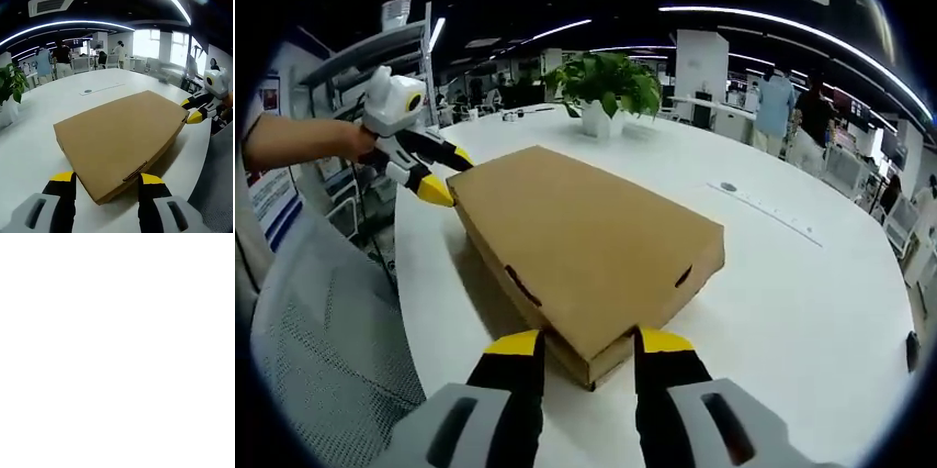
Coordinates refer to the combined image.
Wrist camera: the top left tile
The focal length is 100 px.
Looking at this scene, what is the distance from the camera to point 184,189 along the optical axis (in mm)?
145

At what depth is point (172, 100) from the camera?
50.0cm

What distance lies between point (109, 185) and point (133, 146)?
0.061 metres

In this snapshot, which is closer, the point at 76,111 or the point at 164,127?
the point at 164,127

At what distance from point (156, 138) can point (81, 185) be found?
165mm

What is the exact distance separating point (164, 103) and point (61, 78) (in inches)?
37.62

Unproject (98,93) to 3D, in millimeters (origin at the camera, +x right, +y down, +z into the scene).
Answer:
(-92, -117, 512)

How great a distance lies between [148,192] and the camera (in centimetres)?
6.5

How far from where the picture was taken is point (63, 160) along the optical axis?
20.4 cm

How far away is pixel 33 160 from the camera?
0.608ft

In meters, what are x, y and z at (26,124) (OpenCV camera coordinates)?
(-0.379, 0.020, 0.305)

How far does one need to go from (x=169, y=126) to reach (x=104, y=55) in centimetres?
328.5

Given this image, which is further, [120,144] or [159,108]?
[159,108]

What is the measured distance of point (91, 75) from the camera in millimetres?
851

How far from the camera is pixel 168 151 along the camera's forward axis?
0.236 metres

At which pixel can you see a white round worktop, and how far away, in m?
(21,145), 0.214 m

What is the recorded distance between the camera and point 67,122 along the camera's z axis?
16.7cm

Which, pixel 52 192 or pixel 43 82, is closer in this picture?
pixel 52 192
